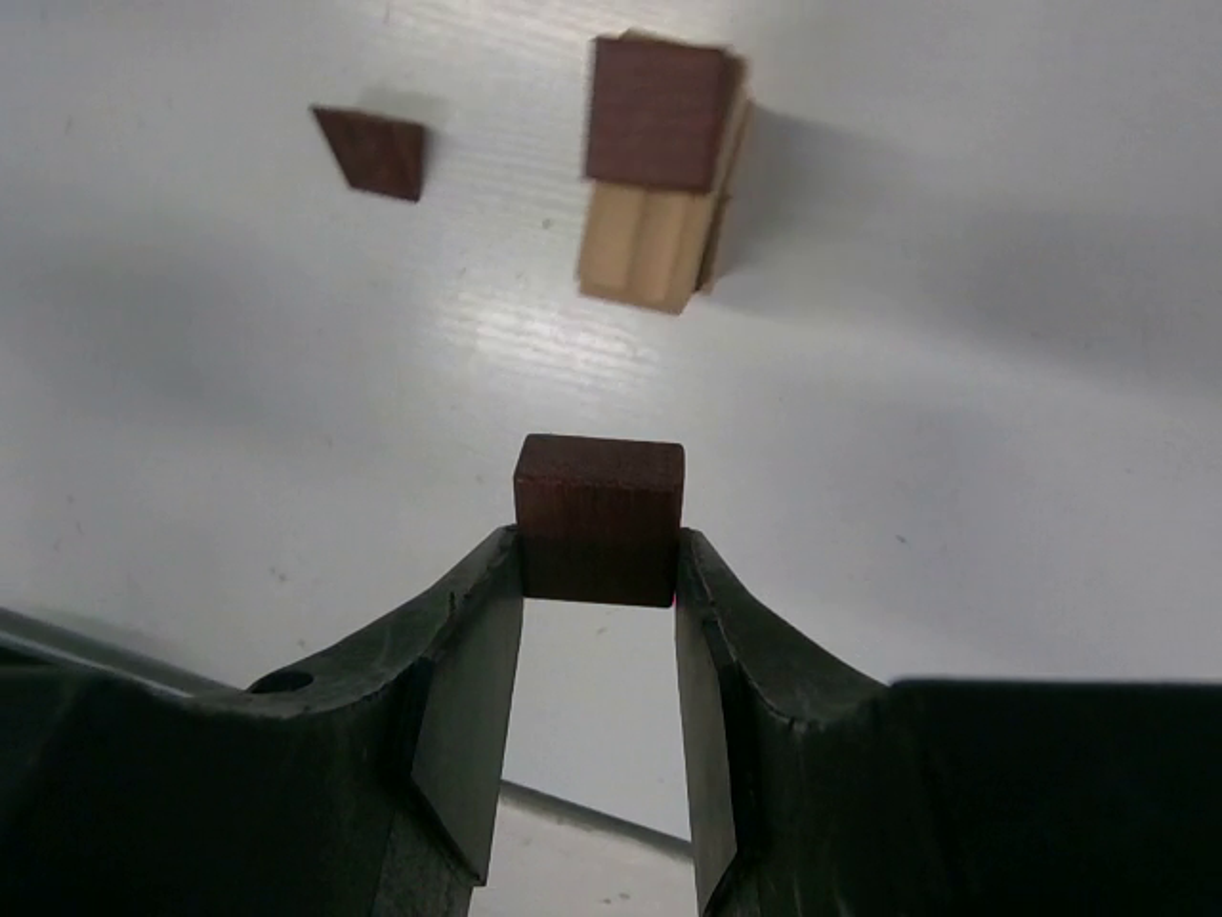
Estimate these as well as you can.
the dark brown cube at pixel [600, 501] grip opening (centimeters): 3
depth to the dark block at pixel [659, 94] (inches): 6
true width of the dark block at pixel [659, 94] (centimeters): 3
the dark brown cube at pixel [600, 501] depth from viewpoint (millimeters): 139
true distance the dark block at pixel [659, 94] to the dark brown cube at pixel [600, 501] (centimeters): 9
